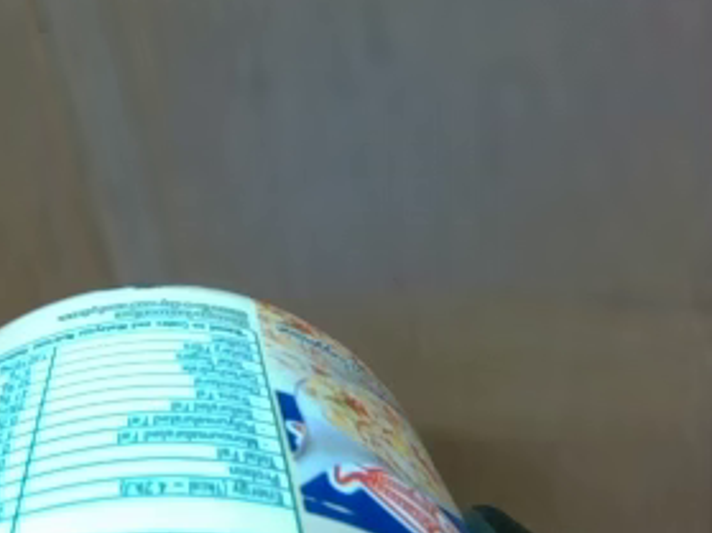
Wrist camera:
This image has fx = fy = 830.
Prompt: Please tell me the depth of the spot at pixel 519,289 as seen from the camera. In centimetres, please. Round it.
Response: I'd estimate 20 centimetres.

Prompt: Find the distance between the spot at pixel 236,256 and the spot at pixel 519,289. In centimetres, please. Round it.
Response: ~7 centimetres

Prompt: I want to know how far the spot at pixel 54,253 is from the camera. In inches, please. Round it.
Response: 8 inches from the camera.

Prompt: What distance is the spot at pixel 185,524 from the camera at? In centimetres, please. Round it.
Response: It's 6 centimetres away.

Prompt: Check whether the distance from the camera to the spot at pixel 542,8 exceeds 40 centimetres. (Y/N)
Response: N.

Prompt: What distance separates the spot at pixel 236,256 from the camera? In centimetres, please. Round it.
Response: Somewhere near 21 centimetres.

